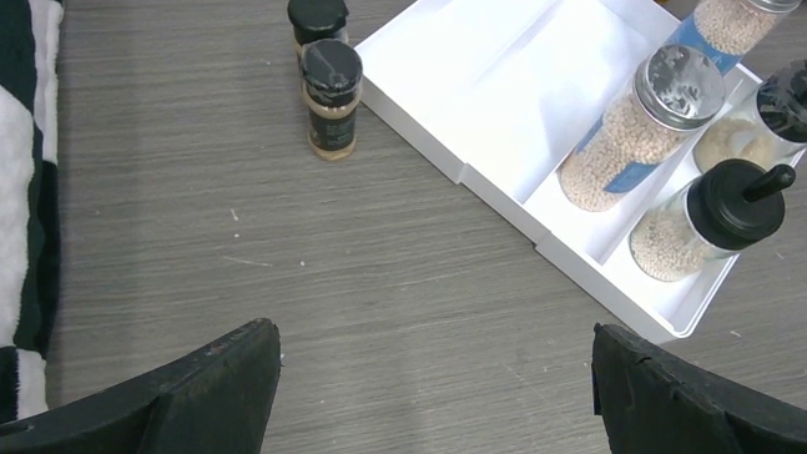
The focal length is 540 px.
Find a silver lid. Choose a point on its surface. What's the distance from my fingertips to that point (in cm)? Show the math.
Where the fingertips would meet: at (434, 332), depth ≈ 14.9 cm
Silver lid: at (680, 89), depth ≈ 33.9 cm
Forward = object depth − fingertip depth = 33.9 − 14.9 = 19.0 cm
Right of the fingertips ≈ 15.3 cm
Down from the fingertips ≈ -13.1 cm
Total distance = √(forward² + right² + down²) = √(19.0² + 15.3² + (-13.1)²) = 27.7 cm
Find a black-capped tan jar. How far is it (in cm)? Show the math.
Pixel: (332, 65)
Edges: (305, 101), (359, 98)
Span in the image = √((359 − 305)² + (101 − 98)²) = 54 px
True span ≈ 3.9 cm
Depth = focal length × true span ÷ span in the image = 540 × 3.9 ÷ 54 = 39.0 cm
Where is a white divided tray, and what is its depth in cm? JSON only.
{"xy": [500, 64], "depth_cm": 50.5}
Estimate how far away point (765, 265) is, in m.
0.491
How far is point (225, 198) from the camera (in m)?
0.428
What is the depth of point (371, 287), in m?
0.426
